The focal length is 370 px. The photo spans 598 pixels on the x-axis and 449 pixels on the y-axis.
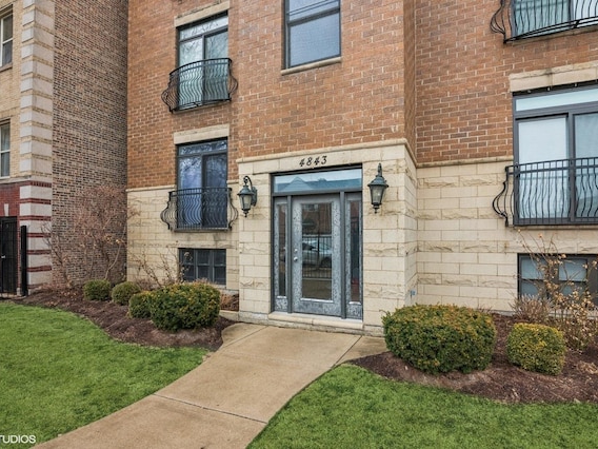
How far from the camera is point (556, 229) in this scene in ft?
22.5

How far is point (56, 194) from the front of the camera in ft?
33.1

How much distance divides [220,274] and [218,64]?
5.63m

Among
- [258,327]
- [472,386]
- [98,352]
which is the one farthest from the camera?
[258,327]

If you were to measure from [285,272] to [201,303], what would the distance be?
5.76 feet

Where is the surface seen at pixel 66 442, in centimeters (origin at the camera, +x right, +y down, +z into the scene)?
(-210, 196, 326)

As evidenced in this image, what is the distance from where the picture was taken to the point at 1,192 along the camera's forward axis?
1028 centimetres

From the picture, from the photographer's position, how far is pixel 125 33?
12056 millimetres

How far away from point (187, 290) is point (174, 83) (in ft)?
22.6

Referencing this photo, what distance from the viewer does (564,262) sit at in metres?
6.88

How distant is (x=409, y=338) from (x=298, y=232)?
126 inches

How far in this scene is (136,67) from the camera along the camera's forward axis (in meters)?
11.1

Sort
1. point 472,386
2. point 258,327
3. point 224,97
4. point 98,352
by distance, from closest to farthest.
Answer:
point 472,386
point 98,352
point 258,327
point 224,97

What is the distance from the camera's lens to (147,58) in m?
11.0

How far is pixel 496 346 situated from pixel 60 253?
34.3 feet

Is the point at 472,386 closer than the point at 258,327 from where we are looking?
Yes

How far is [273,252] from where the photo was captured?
287 inches

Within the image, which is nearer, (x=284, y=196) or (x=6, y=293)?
(x=284, y=196)

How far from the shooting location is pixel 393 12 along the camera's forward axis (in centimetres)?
639

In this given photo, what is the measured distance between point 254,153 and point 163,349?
4033mm

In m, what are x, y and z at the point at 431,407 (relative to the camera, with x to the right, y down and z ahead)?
(1.36, 1.89, 3.87)

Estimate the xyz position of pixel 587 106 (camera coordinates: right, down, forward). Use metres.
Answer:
(5.14, -2.09, 6.79)

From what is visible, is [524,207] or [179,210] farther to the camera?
[179,210]
